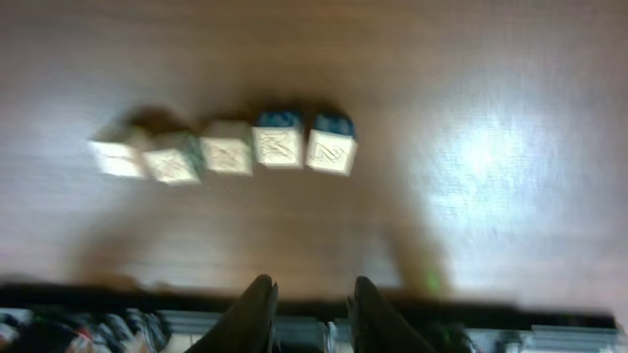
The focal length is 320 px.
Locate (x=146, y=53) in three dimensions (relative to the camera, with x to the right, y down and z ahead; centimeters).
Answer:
(-12.9, -9.6, 24.7)

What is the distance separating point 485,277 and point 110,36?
416 mm

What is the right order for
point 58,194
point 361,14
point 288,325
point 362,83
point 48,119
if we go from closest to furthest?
1. point 361,14
2. point 362,83
3. point 48,119
4. point 58,194
5. point 288,325

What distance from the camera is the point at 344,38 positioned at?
229 mm

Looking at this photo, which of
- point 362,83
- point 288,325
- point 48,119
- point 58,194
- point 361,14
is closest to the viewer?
point 361,14

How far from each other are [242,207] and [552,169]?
11.03 inches

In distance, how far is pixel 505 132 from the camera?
254mm

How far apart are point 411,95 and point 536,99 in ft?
0.305

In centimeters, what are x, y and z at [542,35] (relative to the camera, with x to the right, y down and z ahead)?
(15.9, -9.6, 21.6)

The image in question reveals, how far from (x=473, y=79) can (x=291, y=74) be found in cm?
13.6

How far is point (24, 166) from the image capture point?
0.316 meters

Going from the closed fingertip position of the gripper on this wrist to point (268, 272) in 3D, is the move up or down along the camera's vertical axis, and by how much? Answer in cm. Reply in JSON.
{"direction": "down", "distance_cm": 7.6}

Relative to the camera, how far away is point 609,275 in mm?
322

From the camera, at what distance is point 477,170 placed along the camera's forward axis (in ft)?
0.898

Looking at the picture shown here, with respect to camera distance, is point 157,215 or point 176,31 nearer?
point 176,31

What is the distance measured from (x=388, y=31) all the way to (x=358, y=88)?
0.045 m

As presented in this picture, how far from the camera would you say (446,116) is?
0.251m

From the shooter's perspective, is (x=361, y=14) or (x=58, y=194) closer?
(x=361, y=14)

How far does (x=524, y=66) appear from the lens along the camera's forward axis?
22.7 centimetres

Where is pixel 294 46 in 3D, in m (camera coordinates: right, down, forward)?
(-0.012, -0.095, 0.235)

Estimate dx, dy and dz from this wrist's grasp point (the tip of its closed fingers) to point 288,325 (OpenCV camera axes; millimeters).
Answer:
(-28, 152, 302)

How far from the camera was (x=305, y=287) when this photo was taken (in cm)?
37.3

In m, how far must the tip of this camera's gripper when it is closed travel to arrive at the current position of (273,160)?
0.165

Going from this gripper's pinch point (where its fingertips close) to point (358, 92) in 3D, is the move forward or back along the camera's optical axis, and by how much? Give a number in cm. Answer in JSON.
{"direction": "forward", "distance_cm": 15.4}

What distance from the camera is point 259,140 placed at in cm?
24.2

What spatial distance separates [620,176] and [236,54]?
330mm

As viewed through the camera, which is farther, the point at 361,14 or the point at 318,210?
the point at 318,210
